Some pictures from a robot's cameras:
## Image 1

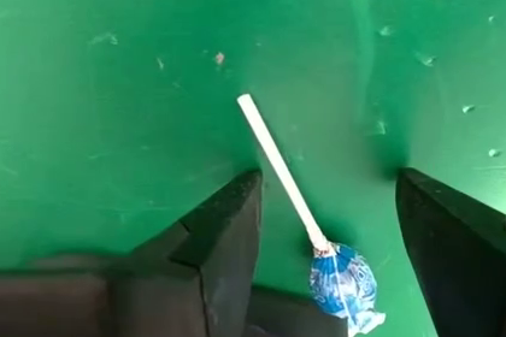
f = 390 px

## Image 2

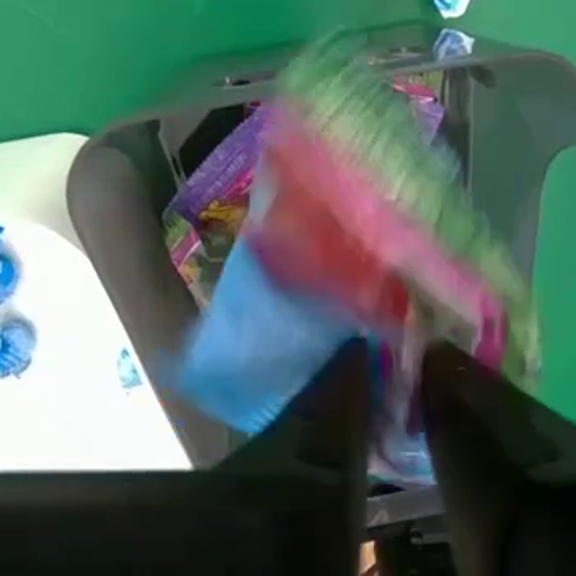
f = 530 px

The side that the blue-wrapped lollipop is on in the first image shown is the right.
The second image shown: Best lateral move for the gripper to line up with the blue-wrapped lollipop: left.
